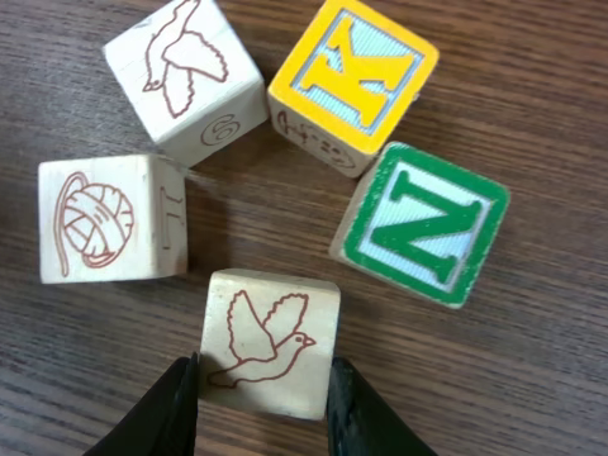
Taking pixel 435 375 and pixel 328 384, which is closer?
pixel 328 384

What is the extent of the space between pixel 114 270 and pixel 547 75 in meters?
0.133

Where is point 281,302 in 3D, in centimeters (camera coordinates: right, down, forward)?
(-0.5, 1.7, 9.3)

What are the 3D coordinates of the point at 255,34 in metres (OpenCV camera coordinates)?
(-0.015, -0.061, 0.127)

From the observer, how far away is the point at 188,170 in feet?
0.408

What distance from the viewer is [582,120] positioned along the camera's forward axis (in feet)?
0.416

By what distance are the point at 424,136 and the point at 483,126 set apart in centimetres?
1.7

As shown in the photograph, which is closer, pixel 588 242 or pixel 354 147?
pixel 354 147

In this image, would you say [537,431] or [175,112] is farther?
[537,431]

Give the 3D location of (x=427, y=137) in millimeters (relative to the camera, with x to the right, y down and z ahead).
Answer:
(36, -27, 126)

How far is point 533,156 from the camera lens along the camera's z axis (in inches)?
4.96

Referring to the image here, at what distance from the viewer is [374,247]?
94mm

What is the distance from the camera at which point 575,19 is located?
0.128 metres

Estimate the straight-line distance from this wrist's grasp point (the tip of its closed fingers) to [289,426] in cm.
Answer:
3.6

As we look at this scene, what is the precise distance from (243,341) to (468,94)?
97 mm

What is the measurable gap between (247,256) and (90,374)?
6.1cm

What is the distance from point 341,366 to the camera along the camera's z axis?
3.45 inches

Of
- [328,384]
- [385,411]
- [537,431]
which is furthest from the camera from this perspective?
[537,431]

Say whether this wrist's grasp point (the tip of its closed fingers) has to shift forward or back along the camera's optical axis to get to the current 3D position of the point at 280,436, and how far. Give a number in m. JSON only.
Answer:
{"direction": "forward", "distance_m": 0.026}

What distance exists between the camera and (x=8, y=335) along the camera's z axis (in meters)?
0.121

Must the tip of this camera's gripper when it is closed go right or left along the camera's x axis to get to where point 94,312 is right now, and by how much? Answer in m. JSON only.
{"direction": "left", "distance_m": 0.055}

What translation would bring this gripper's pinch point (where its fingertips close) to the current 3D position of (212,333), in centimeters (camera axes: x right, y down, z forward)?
(-1.1, -1.1, -0.2)

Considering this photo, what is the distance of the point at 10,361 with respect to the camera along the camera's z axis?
121 mm

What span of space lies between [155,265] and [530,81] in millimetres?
119

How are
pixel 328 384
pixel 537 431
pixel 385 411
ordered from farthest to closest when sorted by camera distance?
pixel 537 431 > pixel 328 384 > pixel 385 411

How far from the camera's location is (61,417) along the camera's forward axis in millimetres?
120

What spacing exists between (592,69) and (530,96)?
0.019m
